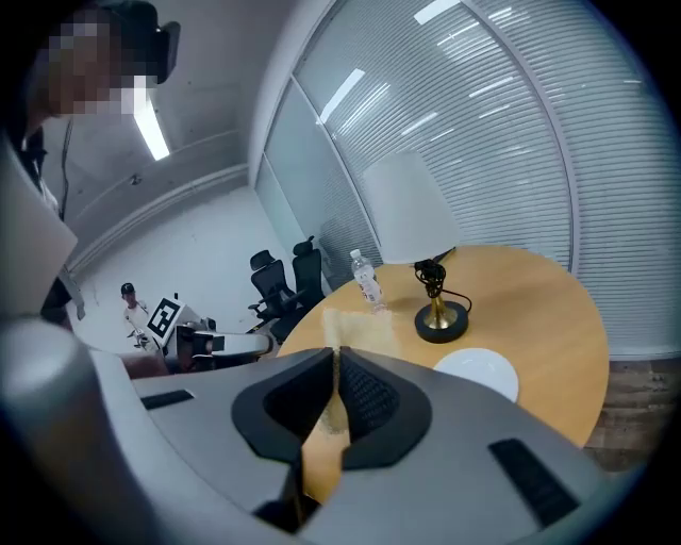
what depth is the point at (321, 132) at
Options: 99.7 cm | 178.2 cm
99.7 cm
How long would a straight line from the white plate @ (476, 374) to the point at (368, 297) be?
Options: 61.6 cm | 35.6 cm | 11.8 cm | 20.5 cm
35.6 cm
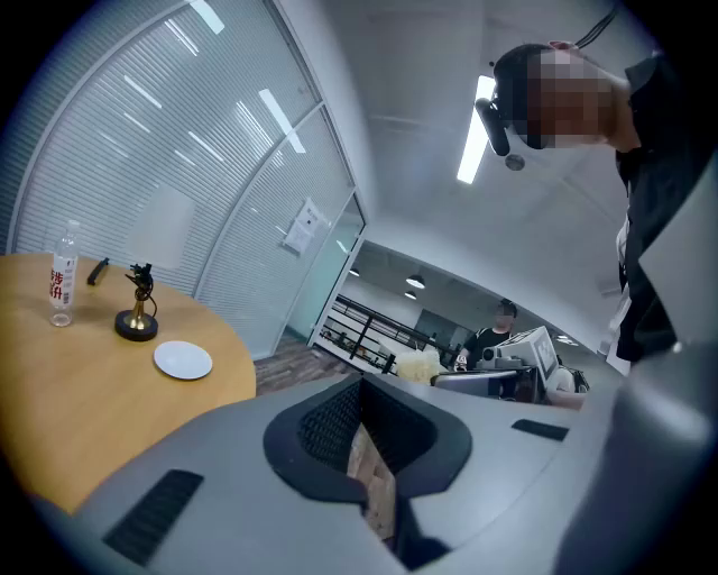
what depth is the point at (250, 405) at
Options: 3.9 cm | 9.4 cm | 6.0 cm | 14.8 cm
6.0 cm
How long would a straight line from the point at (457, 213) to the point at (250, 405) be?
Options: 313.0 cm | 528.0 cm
313.0 cm
